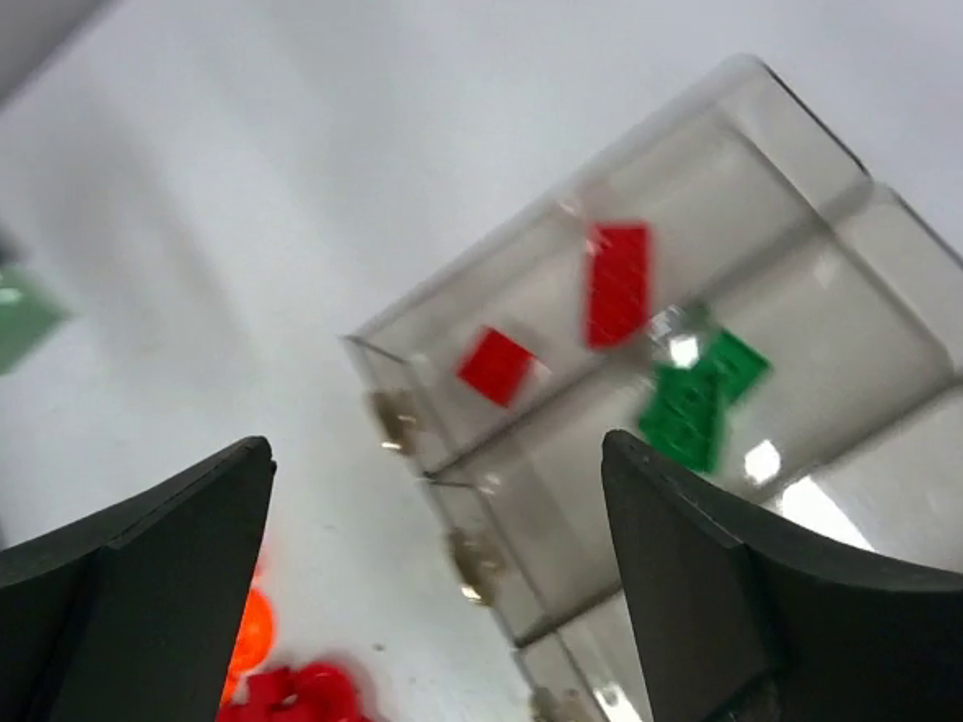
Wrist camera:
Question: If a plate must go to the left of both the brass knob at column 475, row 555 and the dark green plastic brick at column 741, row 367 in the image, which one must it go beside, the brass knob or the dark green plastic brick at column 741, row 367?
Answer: the brass knob

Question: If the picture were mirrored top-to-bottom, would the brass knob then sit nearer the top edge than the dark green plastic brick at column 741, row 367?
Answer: yes

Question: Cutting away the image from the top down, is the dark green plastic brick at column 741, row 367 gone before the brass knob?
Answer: yes

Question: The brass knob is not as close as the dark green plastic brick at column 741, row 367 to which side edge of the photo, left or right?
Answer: right

